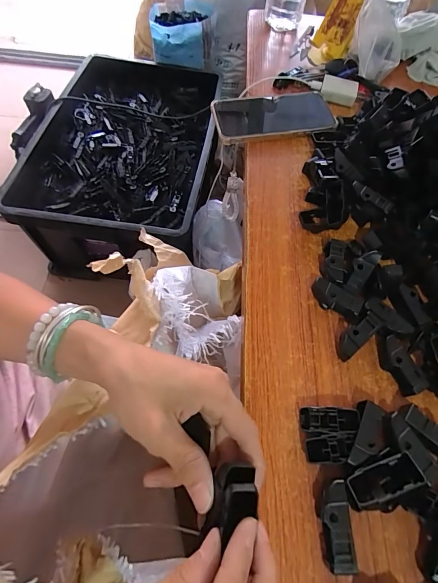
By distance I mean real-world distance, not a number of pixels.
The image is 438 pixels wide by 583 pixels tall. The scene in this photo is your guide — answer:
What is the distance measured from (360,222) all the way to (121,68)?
3.028ft

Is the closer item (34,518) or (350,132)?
(34,518)

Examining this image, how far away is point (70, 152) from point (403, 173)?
790mm

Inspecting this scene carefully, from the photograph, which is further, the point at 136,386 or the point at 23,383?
the point at 23,383

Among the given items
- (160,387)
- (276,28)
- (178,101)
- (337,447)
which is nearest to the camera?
(160,387)

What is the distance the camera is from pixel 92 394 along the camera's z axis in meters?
0.304

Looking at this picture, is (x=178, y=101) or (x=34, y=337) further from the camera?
(x=178, y=101)

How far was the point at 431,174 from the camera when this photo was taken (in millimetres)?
325

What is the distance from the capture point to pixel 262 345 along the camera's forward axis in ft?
1.041

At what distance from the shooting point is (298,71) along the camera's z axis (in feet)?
1.497

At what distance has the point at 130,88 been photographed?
93.5 cm

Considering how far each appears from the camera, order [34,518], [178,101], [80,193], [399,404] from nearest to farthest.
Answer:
[399,404] → [34,518] → [80,193] → [178,101]

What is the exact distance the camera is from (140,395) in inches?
8.78

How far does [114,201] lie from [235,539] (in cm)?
71.4

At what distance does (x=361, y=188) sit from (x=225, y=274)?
195mm

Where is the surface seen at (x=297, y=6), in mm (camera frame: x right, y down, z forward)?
(129, -473, 472)

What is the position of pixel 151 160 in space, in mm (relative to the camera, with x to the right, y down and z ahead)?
(-171, -340, 822)

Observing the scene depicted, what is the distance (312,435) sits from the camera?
0.277m

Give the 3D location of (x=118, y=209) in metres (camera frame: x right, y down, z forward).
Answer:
(-0.226, -0.195, 0.759)

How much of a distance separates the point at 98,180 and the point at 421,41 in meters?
0.716

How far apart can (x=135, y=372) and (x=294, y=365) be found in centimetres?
14.6

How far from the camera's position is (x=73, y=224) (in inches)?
27.43

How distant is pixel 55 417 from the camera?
1.020 feet
